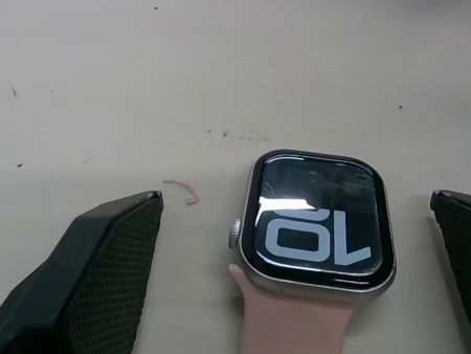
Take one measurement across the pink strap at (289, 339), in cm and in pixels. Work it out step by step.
Real span ≈ 2.2 cm
Edge pixels: (242, 339), (342, 339)
Span in the image = 342 − 242 = 100 px
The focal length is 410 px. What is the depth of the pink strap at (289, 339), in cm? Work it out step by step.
Depth = focal length × real span ÷ span in the image = 410 × 2.2 ÷ 100 = 9.0 cm
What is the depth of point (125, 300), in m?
0.077
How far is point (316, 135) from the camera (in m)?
0.127
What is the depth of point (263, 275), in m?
0.089
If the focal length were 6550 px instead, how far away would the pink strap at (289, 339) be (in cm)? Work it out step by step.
Depth = focal length × real span ÷ span in the image = 6550 × 2.2 ÷ 100 = 144.1 cm
